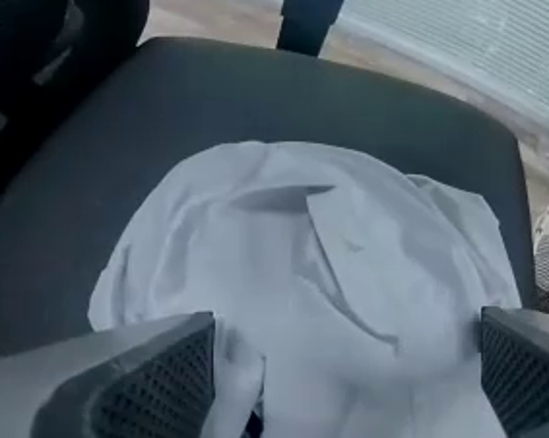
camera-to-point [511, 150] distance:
8 inches
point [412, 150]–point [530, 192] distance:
34 inches
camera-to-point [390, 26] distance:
39 inches
